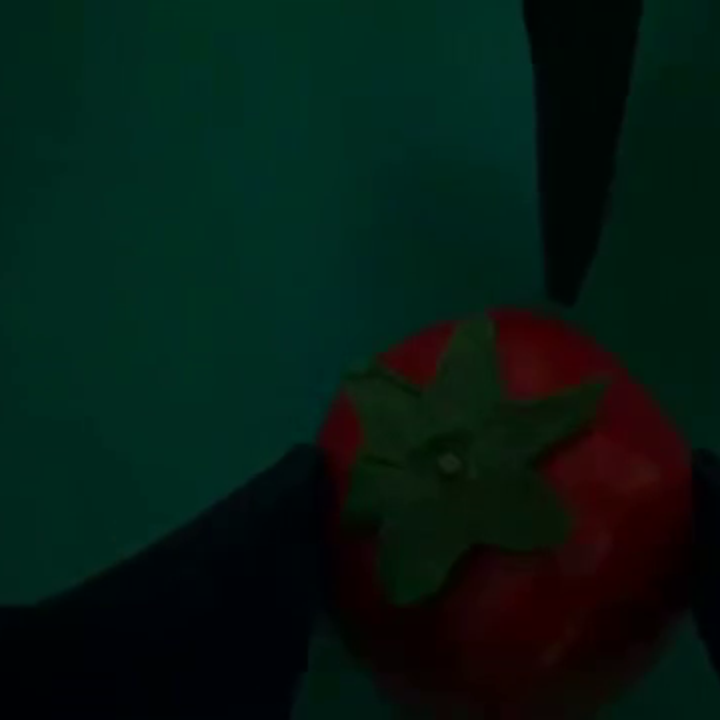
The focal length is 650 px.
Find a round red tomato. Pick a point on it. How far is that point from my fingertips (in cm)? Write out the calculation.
Where the fingertips would meet: pixel (502, 473), depth ≈ 10.9 cm
Round red tomato: pixel (509, 453), depth ≈ 9.1 cm
Ahead = object depth - fingertip depth = 9.1 - 10.9 = -1.8 cm
Right of the fingertips ≈ -0.1 cm
Down from the fingertips ≈ -0.6 cm
Distance = sqrt(ahead^2 + right^2 + down^2) = sqrt((-1.8)^2 + (-0.1)^2 + (-0.6)^2) = 1.9 cm
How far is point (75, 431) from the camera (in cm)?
15.2
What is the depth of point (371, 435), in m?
0.097
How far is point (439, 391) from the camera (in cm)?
9.7
